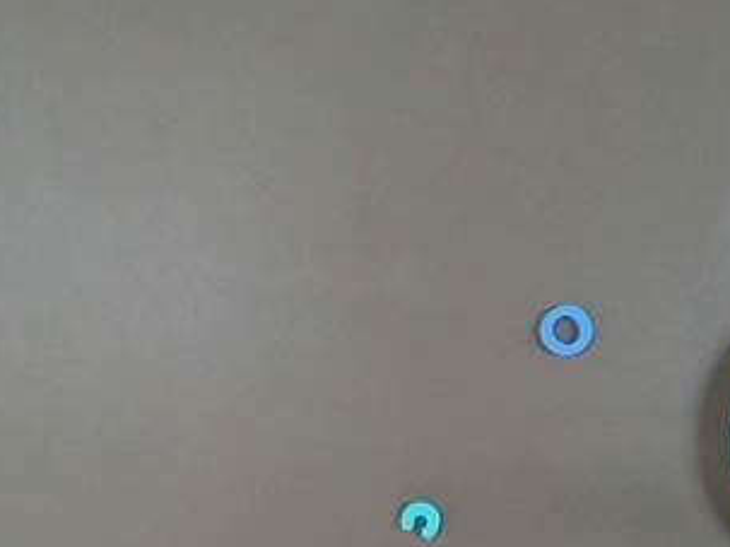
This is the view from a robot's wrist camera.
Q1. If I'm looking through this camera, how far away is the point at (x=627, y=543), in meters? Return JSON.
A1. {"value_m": 0.598}

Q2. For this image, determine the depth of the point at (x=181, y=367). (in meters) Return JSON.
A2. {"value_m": 0.609}

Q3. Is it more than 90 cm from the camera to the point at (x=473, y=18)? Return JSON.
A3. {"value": false}

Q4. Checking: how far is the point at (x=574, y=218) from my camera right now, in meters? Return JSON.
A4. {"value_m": 0.619}

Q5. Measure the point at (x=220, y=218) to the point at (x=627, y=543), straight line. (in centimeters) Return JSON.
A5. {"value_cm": 34.1}

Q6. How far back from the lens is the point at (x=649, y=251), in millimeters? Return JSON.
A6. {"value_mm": 617}

